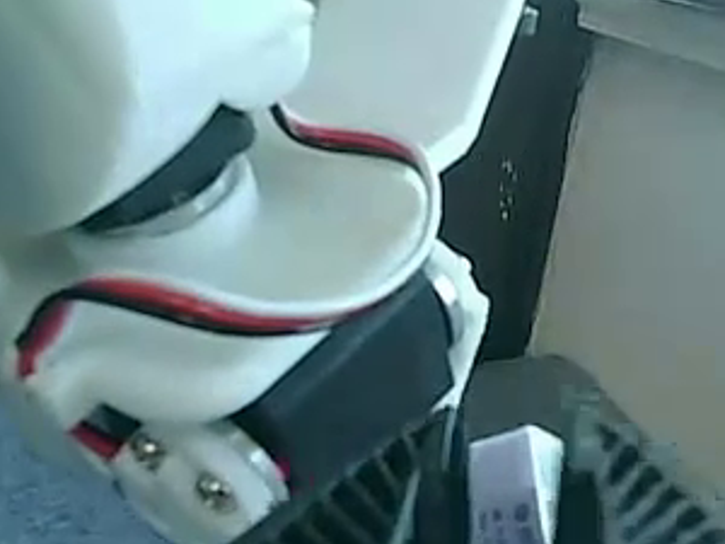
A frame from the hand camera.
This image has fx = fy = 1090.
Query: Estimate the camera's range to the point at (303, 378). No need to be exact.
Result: 5 inches
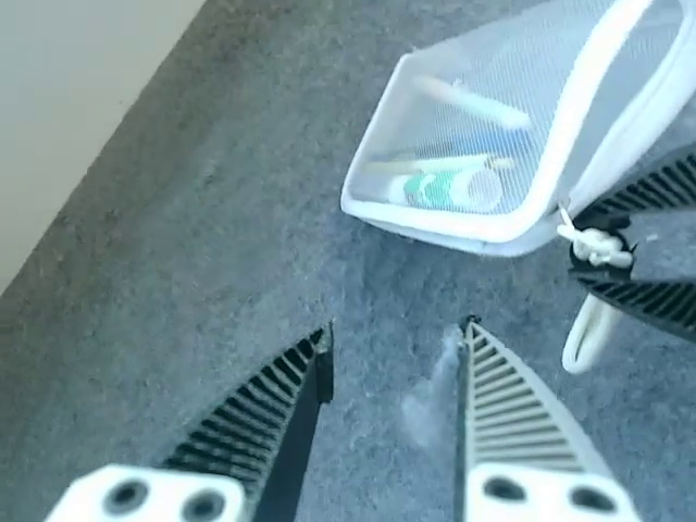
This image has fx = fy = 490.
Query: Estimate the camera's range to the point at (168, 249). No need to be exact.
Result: 16 inches
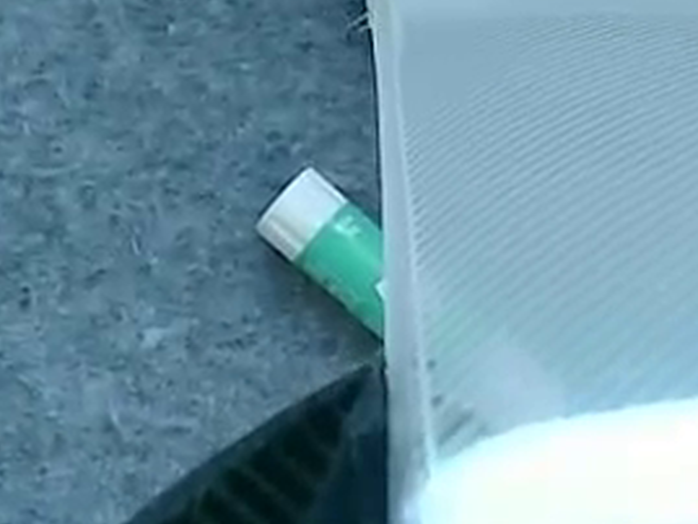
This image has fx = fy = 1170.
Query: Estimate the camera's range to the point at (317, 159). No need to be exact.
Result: 11 inches
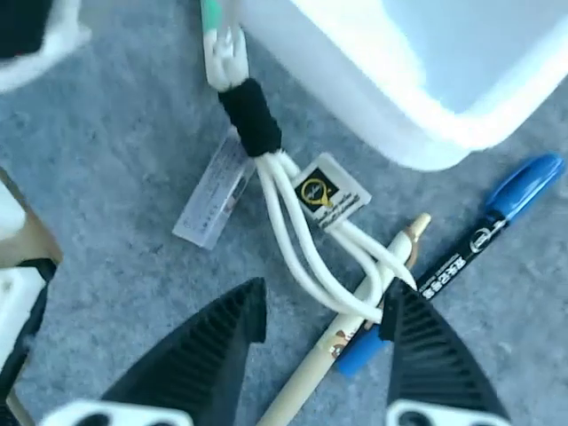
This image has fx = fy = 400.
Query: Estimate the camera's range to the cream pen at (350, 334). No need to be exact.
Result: 7 inches
